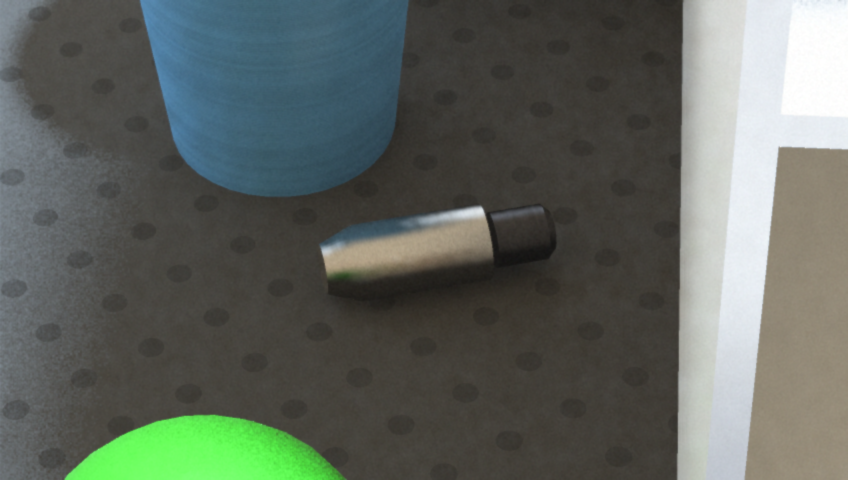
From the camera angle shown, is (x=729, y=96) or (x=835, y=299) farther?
(x=835, y=299)

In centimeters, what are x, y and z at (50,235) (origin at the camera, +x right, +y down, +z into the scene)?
(-7.7, -0.1, 57.3)

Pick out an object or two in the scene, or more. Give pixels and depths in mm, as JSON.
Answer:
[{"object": "plug", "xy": [432, 250], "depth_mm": 550}]

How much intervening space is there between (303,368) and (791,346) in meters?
0.095

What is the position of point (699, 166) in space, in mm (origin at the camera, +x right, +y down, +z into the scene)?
(47, -13, 477)

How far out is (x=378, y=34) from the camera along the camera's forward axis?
55.8 centimetres

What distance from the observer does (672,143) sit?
1.939 feet

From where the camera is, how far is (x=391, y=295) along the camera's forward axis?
554 mm

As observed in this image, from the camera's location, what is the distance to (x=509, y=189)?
22.89 inches

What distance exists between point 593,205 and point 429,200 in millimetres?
34

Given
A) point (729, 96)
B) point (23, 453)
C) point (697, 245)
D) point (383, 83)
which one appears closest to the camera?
point (729, 96)

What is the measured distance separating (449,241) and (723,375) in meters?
0.172

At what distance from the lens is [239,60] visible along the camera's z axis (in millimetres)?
550

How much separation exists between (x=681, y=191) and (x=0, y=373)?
5.69 inches

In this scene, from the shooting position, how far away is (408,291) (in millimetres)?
554

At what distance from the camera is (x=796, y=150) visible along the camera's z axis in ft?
1.906

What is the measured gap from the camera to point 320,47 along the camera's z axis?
0.549m

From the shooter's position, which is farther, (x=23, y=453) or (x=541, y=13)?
(x=541, y=13)
